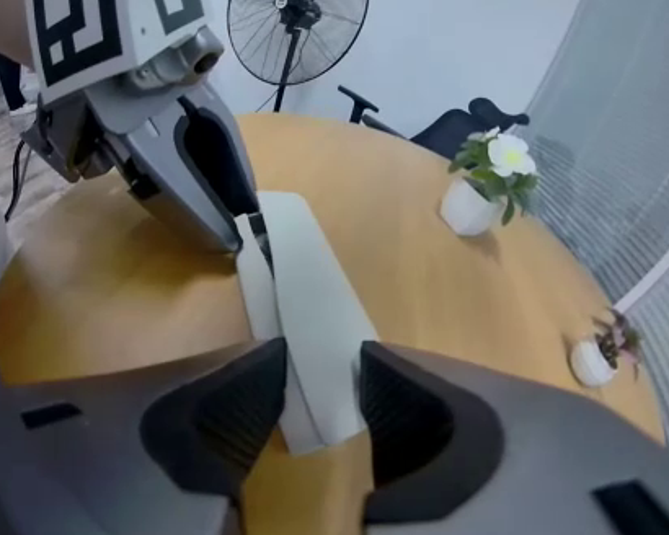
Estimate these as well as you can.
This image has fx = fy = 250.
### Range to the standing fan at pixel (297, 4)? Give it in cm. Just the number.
70.2

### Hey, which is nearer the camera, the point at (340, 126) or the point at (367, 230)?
point at (367, 230)

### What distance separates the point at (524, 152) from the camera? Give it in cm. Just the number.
23.4

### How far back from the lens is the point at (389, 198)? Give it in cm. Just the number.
33.1

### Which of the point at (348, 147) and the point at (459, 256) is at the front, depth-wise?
point at (459, 256)

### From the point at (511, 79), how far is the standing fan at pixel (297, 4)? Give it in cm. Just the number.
119.9

